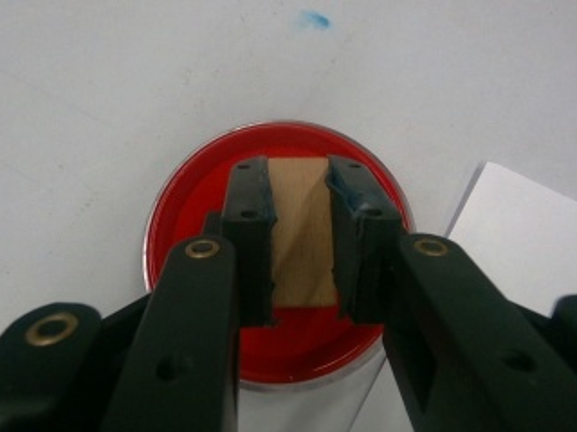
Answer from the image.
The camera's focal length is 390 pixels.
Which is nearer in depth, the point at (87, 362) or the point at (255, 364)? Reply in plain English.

The point at (87, 362), it seems.

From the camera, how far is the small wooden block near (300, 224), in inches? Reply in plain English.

Roughly 3.6 inches from the viewpoint.

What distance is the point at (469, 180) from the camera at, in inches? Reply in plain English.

Close to 5.1 inches.

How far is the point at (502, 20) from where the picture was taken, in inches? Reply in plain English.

The point at (502, 20) sits about 5.7 inches away.

